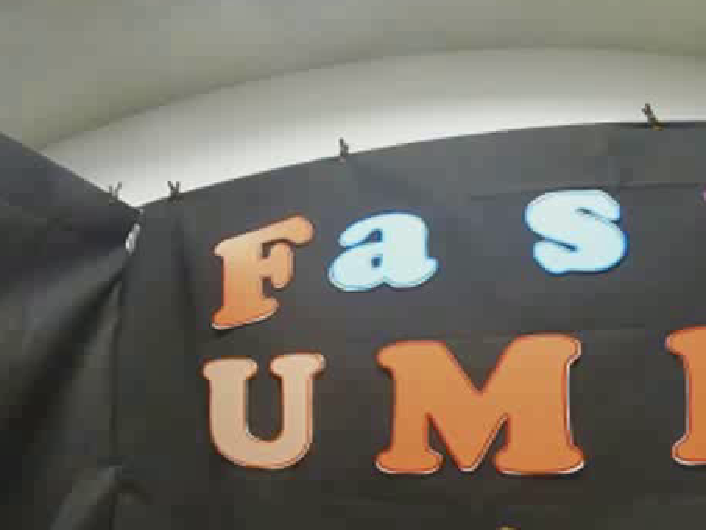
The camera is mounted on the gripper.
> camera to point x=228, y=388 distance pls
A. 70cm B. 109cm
B
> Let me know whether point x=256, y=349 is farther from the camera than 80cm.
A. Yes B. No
A
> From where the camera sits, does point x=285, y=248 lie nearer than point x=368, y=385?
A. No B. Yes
A
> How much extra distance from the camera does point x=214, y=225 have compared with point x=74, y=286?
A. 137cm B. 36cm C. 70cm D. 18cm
D
